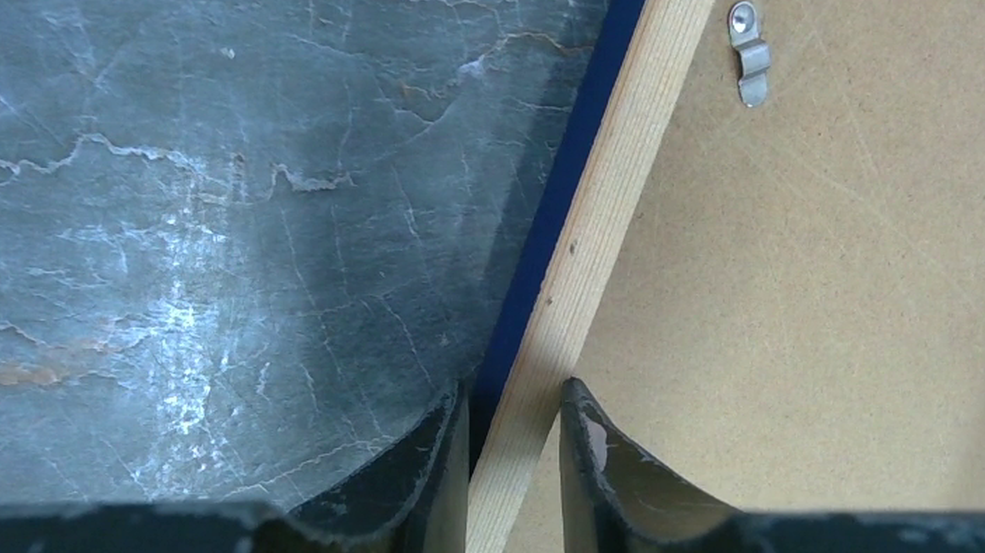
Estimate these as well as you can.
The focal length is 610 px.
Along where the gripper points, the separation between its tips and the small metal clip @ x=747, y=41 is 5.7 cm.
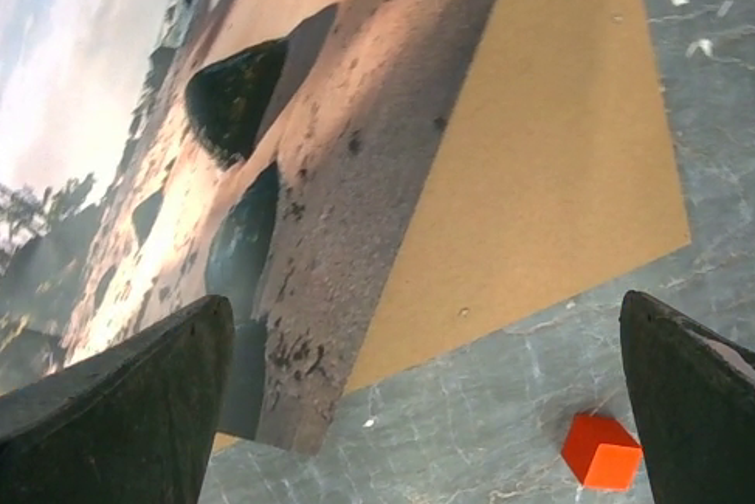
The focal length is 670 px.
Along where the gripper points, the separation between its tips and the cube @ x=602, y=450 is 3.5 cm.
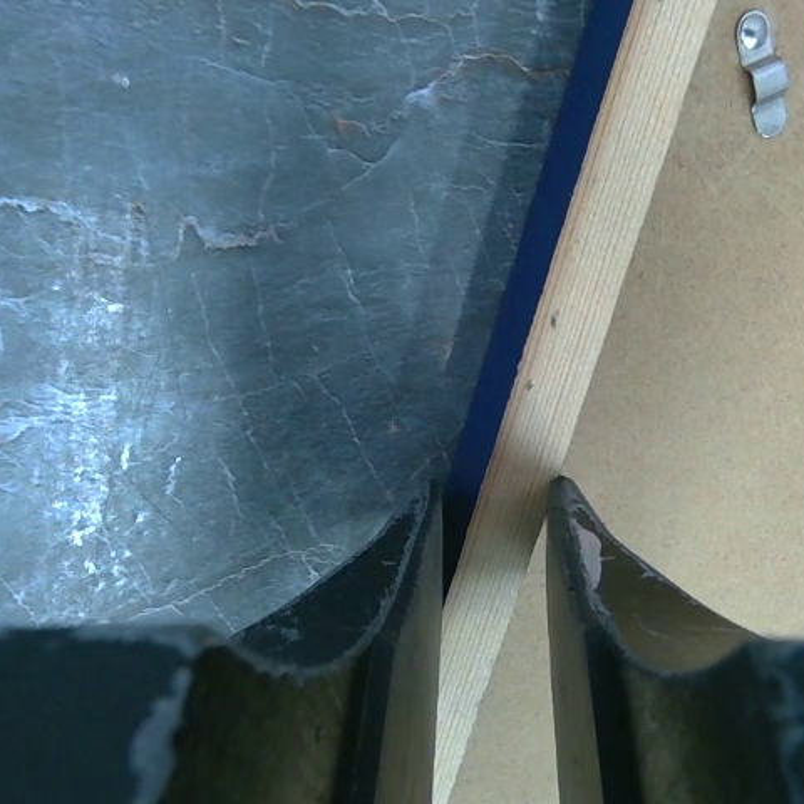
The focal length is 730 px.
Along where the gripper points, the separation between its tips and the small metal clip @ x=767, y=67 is 5.5 cm.
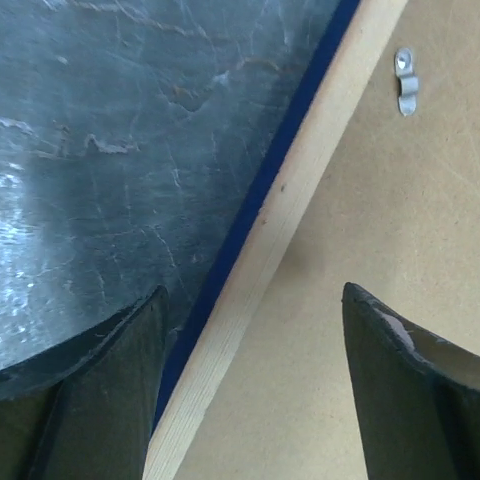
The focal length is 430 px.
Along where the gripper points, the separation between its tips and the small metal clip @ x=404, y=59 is 6.9 cm.
